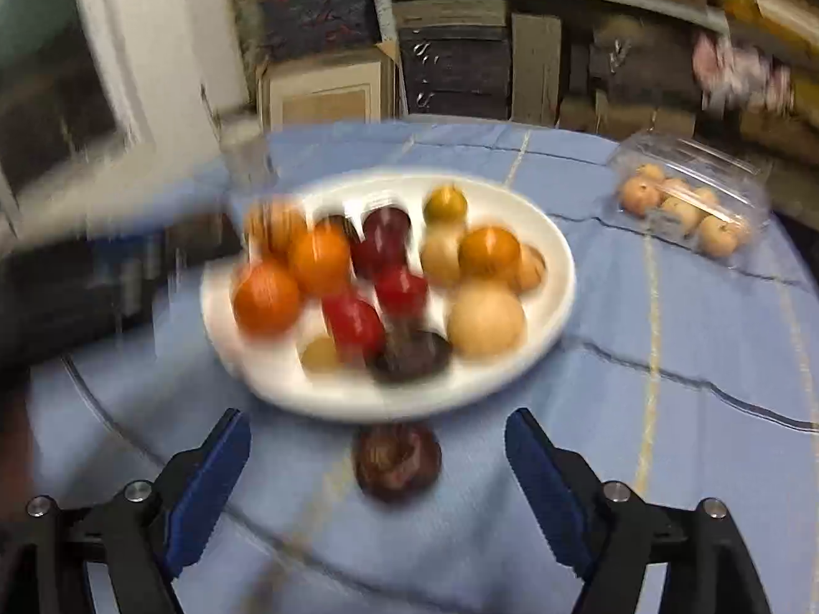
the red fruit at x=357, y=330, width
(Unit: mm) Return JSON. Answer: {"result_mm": 26}
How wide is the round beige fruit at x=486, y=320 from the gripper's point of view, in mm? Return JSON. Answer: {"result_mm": 43}
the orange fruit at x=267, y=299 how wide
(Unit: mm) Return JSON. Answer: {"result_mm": 44}
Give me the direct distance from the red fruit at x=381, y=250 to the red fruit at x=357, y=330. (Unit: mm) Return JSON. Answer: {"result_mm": 80}
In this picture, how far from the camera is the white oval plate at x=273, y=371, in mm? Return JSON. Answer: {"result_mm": 223}
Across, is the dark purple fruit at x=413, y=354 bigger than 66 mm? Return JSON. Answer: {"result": false}
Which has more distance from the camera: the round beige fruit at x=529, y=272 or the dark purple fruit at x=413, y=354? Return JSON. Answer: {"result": "round beige fruit"}
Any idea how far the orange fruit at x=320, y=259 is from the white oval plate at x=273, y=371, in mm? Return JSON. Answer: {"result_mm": 76}
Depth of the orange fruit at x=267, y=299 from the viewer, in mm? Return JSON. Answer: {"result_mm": 226}
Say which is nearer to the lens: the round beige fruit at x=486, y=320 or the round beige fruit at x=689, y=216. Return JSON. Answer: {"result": "round beige fruit at x=486, y=320"}
